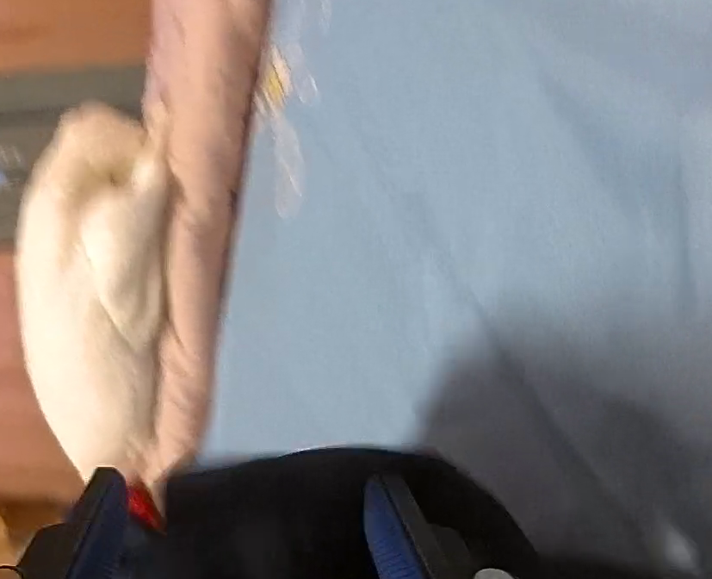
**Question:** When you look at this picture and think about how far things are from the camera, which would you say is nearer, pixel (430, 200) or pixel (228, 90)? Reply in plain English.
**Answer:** Out of pixel (430, 200) and pixel (228, 90), closest to the camera is pixel (430, 200).

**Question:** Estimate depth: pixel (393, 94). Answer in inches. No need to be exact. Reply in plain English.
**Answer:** Pixel (393, 94) lies at roughly 8 inches from the camera.

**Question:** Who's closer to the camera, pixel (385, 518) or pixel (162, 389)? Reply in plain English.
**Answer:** Depth-wise, of pixel (385, 518) and pixel (162, 389), the nearer is pixel (385, 518).

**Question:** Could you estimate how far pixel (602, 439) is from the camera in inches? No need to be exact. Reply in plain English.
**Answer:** From the lens, pixel (602, 439) is about 4 inches away.

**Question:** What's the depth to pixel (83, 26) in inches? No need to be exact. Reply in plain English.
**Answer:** Pixel (83, 26) lies at roughly 36 inches from the camera.

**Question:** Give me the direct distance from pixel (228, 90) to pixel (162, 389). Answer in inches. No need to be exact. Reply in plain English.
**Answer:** The distance of pixel (228, 90) from pixel (162, 389) is about 13 inches.

